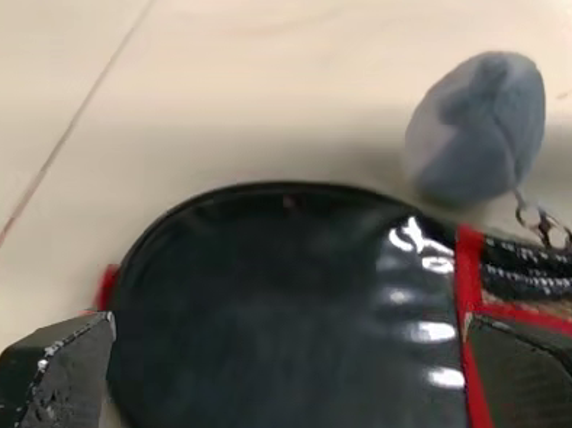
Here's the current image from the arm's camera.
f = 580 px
To grasp the fluffy grey-blue charm, what opening width is needed? 6.9 cm
how far away is the fluffy grey-blue charm from the camera in this shot 29.0 cm
